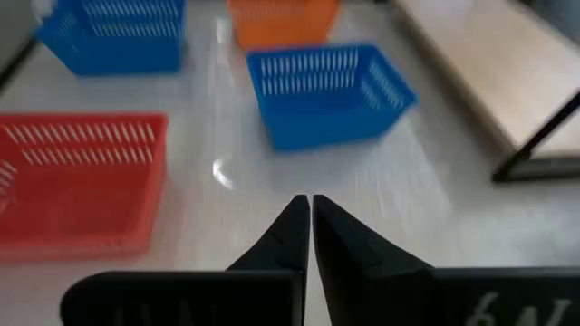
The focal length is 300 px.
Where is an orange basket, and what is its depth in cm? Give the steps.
Pixel: (275, 23)
Endpoints: (235, 25), (331, 25)
Size in the image = 331 − 235 = 96 px
Actual size ≈ 13.4 cm
Depth = focal length × actual size ÷ size in the image = 300 × 13.4 ÷ 96 = 41.9 cm
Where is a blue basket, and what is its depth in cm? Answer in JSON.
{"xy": [335, 95], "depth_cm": 36.4}
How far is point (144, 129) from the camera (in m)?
0.25
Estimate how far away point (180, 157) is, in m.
0.29
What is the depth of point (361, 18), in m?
0.50
